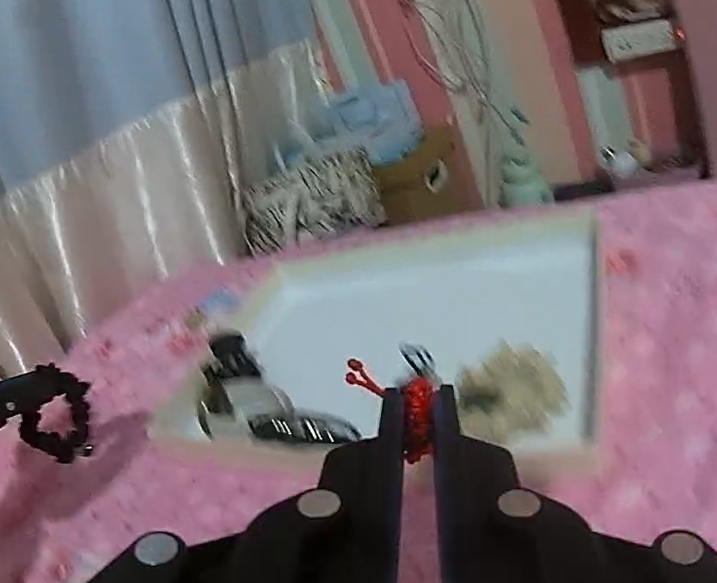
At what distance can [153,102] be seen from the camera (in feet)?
2.416

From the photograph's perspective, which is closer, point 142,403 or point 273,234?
point 142,403

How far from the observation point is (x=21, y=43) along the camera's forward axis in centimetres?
56.1

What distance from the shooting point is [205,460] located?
0.374 metres

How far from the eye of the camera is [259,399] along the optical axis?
38.6 centimetres

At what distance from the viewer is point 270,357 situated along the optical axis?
47.7 centimetres

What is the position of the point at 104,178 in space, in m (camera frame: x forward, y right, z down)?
(0.724, -0.388, -0.164)

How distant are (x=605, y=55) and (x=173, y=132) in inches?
32.99

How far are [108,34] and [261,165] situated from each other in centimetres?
42.5

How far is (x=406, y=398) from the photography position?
0.394 ft

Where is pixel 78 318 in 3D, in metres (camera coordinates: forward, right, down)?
(0.716, -0.421, 0.045)

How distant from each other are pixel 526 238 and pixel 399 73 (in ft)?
2.754

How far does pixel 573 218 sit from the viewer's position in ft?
1.348

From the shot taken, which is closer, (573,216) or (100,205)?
(573,216)

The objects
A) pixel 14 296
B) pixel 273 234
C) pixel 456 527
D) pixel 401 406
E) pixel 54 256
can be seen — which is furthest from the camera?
pixel 273 234

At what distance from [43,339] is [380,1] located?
3.129 ft

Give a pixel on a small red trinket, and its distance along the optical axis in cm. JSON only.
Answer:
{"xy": [415, 417], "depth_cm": 11.8}

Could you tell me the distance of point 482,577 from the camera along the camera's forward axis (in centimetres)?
6.9
